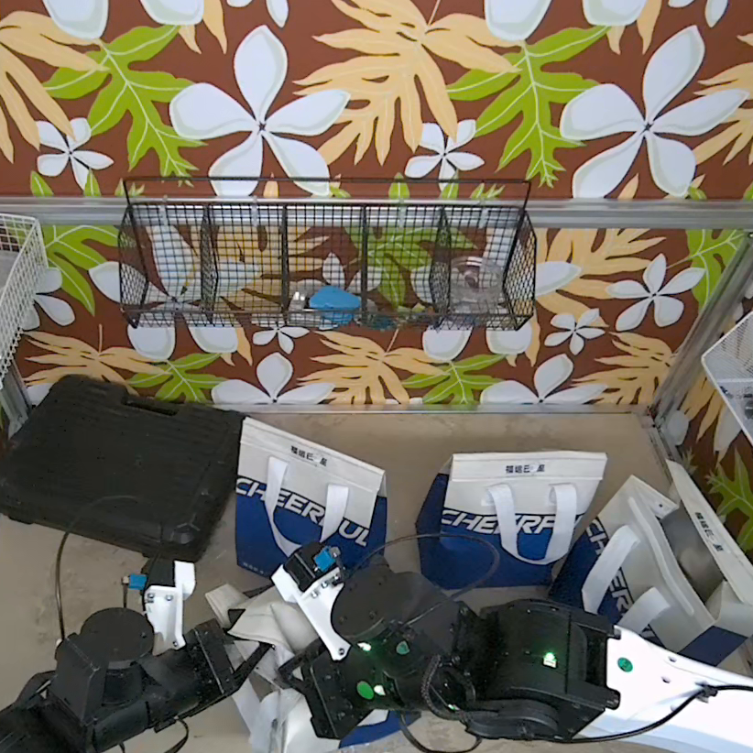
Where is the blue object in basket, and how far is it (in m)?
(335, 303), 0.964 m
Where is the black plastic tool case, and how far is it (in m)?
(130, 471), 1.048 m
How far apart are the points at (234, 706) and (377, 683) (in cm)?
29.5
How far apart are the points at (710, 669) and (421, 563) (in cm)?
60.4
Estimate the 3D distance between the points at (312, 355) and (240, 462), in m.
0.371
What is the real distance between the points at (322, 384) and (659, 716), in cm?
92.1
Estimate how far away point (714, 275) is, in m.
1.052
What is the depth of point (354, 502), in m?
0.830
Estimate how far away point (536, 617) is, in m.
0.443
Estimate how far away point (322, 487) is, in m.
0.825
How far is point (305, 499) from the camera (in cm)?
87.5
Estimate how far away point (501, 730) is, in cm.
42.7
